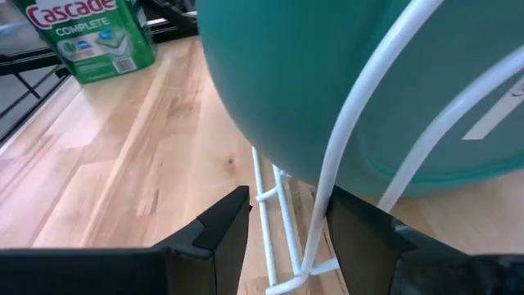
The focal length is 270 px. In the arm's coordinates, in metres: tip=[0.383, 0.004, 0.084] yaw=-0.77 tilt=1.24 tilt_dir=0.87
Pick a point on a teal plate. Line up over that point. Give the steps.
Teal plate: at (328, 74)
Going straight down, the gripper lands at: (306, 279)
Gap right in the picture ≈ 0.019 m
Gap up in the picture ≈ 0.006 m
Picture right, in the arm's axes = (cos(yaw), sin(yaw)) = (cos(-0.77), sin(-0.77)) = (0.718, -0.696)
Picture up, in the arm's axes = (-sin(yaw), cos(yaw)) = (0.696, 0.718)
Move = gap right · picture right + gap up · picture up = 0.019 · (0.718, -0.696) + 0.006 · (0.696, 0.718) = (0.018, -0.009) m
New position = tip + move = (0.383, 0.004) + (0.018, -0.009) = (0.401, -0.005) m
Distance to move = √(0.018² + (-0.009)²) = 0.02012 m
Lined up already (within 0.02 m)? 0.02012 ≥ 0.02, so no
